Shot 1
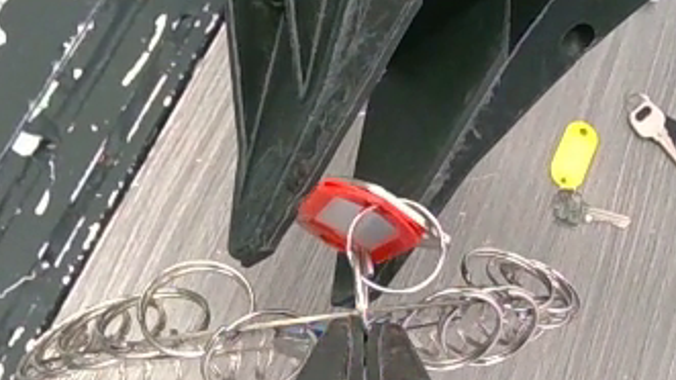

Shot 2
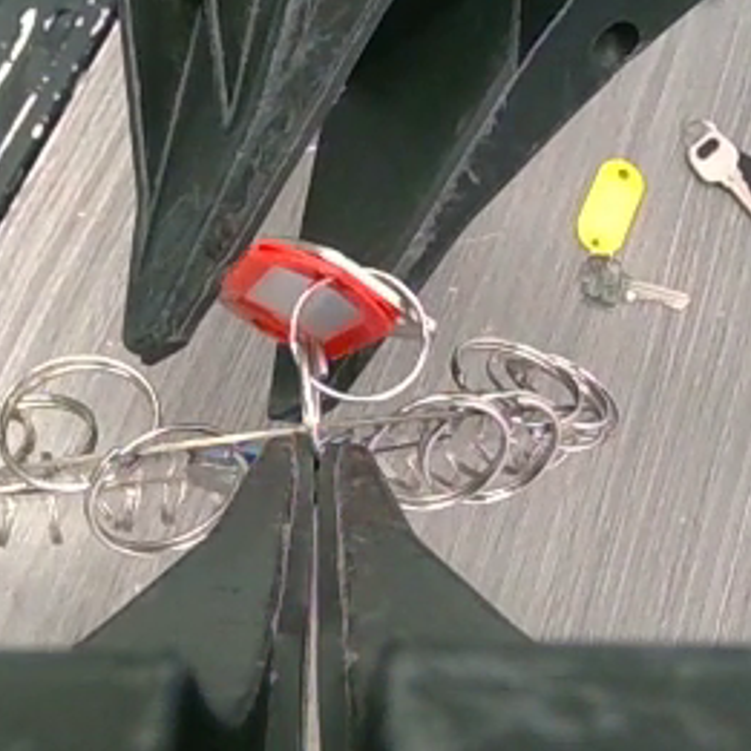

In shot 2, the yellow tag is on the right.
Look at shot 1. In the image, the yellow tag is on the right.
